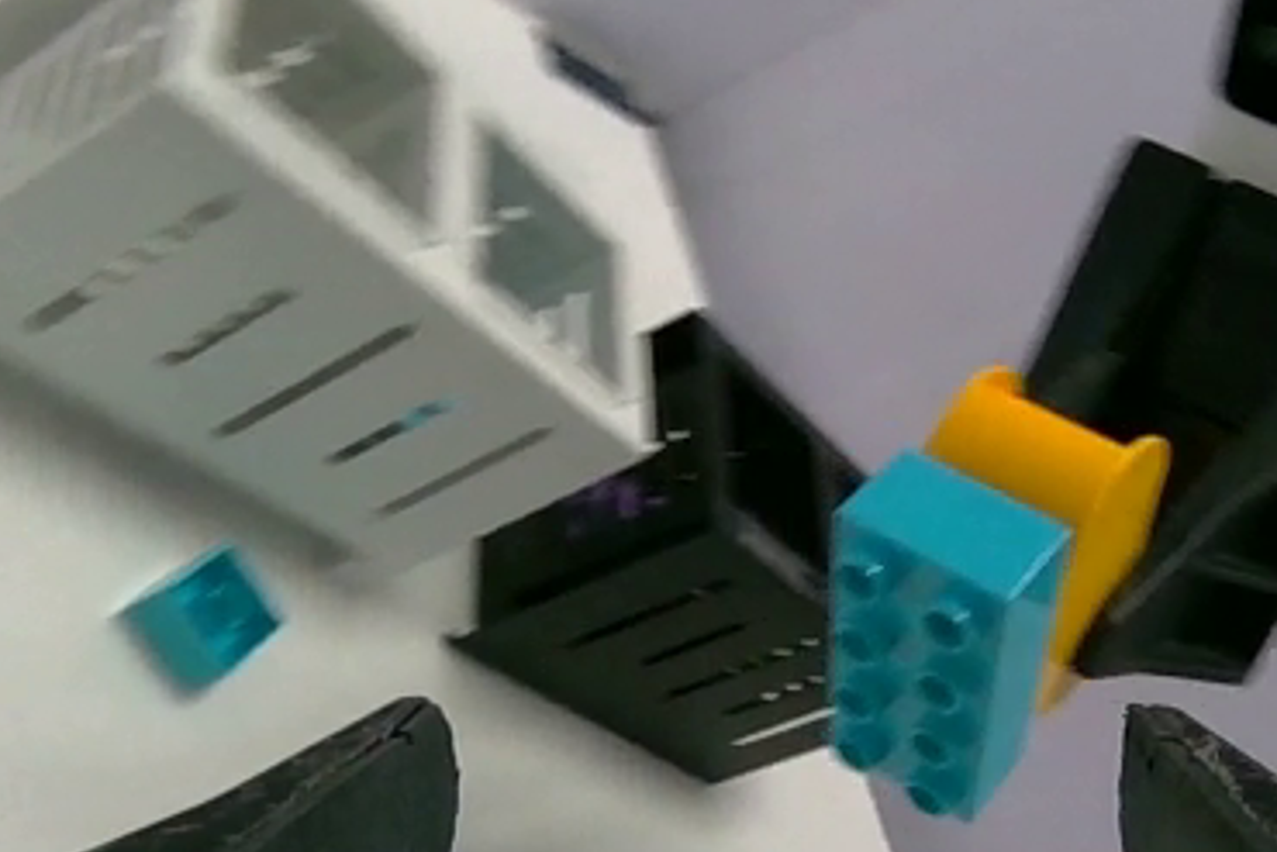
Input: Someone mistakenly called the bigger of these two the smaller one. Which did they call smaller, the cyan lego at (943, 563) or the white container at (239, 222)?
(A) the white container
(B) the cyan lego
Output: (A) the white container
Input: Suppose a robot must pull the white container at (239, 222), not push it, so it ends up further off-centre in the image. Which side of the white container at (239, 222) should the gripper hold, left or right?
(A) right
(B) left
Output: (B) left
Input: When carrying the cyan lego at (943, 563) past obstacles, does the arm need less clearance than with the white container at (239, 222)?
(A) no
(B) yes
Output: (B) yes
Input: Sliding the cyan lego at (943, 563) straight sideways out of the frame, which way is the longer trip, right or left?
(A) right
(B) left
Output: (B) left
